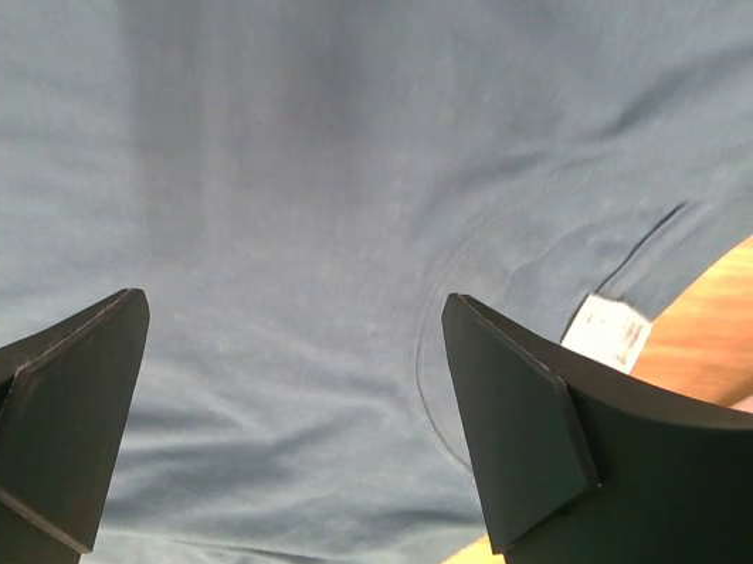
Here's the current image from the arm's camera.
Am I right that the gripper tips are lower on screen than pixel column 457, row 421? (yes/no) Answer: no
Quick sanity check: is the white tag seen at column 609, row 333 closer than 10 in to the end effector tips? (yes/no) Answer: yes
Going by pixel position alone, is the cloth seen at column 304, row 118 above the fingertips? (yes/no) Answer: yes
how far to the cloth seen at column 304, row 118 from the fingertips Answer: around 3.3 in
